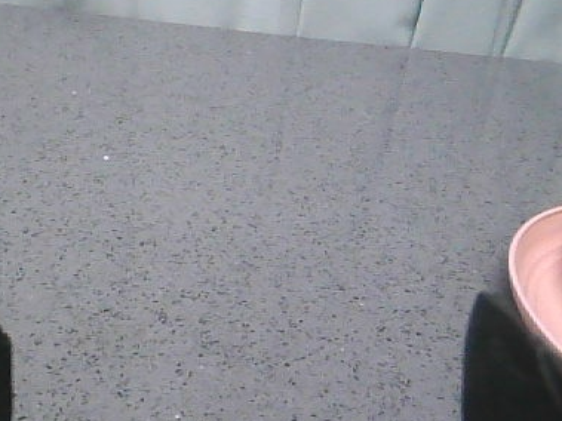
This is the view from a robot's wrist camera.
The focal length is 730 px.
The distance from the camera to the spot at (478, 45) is 29.0 in.
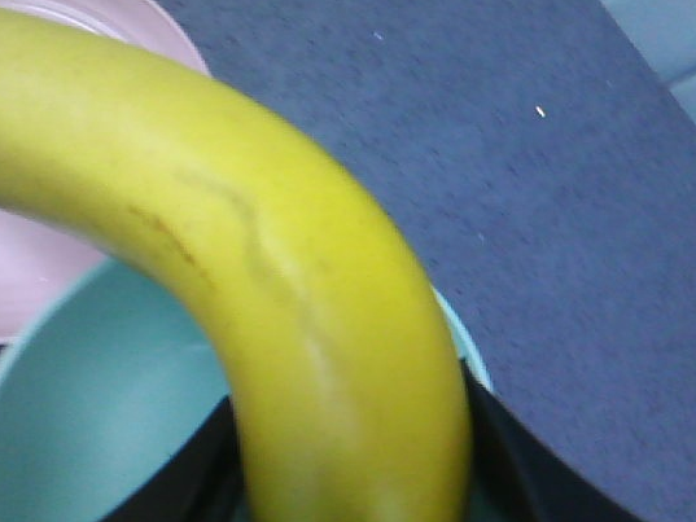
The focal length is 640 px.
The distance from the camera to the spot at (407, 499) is 3.4 in.
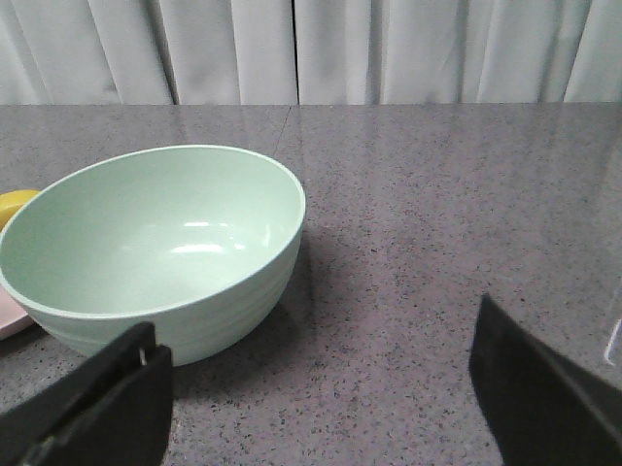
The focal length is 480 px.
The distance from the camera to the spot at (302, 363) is 13.0 in.
